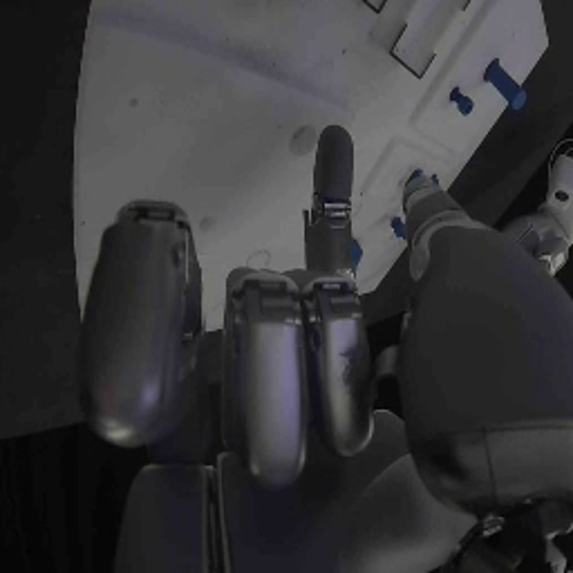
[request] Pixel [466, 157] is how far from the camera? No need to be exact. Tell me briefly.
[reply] I'd estimate 0.30 m.
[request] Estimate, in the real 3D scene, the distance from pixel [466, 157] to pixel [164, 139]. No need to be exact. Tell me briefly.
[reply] Best guess: 0.33 m.
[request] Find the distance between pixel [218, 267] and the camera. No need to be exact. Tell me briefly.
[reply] It's 0.24 m away.
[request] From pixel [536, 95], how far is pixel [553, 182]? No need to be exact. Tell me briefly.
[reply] Estimated: 0.11 m.
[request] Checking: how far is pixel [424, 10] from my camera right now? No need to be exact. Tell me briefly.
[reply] Approximately 0.13 m.
